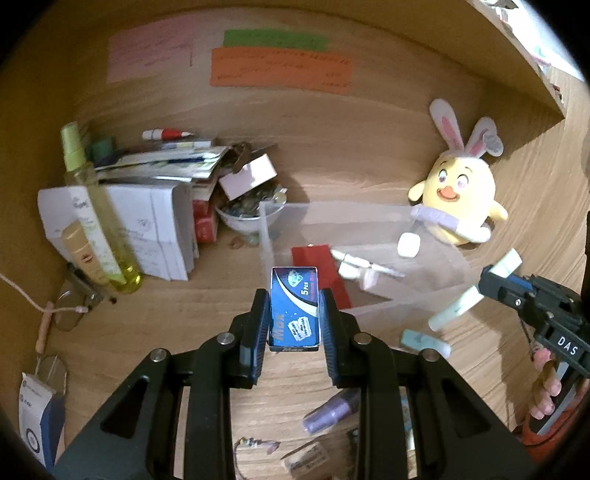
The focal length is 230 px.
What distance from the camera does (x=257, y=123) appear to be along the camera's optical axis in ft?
1.02

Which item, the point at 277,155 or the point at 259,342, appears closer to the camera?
the point at 259,342

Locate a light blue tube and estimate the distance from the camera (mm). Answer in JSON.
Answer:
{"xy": [423, 341], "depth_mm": 216}

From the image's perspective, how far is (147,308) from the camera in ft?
0.75

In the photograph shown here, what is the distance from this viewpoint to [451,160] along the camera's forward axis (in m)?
0.32

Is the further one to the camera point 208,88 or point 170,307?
point 208,88

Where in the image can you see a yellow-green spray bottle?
(96, 218)

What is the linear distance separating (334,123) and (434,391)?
0.37 meters

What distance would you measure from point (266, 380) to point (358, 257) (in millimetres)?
219

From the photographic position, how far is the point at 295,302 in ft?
0.39

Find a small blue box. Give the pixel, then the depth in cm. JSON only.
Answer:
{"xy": [294, 308], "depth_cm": 11.8}

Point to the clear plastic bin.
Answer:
(435, 295)

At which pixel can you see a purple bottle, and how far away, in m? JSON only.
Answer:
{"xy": [329, 411], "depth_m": 0.153}

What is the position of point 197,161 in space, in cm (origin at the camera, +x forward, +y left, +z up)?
(22.5, 10.7, 8.6)

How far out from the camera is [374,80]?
283 mm

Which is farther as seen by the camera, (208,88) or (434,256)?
(434,256)

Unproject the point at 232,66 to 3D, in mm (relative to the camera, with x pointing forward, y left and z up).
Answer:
(243, 87, 243)

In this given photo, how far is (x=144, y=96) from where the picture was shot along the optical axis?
0.23m

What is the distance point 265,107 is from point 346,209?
7.57 inches

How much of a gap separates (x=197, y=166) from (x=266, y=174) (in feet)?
0.33

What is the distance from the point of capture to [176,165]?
0.22 meters

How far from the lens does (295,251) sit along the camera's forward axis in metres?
0.31
